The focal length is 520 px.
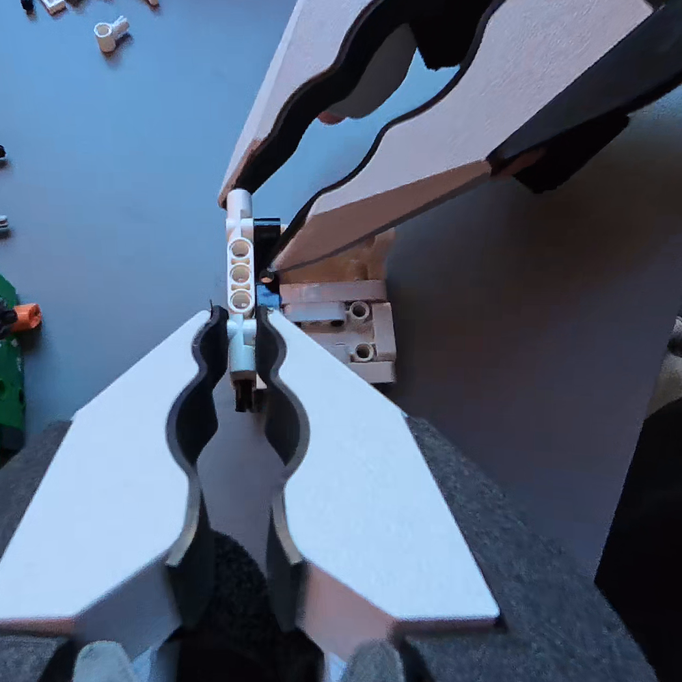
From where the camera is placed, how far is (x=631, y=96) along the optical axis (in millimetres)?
130

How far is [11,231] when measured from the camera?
193 mm

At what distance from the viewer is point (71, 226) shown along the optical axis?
198 millimetres

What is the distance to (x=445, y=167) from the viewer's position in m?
0.14

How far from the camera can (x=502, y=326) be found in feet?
0.71

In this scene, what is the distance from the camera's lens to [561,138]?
13.7 centimetres

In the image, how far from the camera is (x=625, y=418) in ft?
0.70

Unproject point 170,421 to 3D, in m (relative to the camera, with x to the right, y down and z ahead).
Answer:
(-0.032, 0.015, 0.090)

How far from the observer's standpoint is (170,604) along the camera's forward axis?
0.06 m

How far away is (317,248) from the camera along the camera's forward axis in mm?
155

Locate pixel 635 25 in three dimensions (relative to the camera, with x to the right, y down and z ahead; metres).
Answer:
(0.059, -0.066, 0.129)

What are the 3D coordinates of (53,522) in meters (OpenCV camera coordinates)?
(-0.042, 0.026, 0.068)
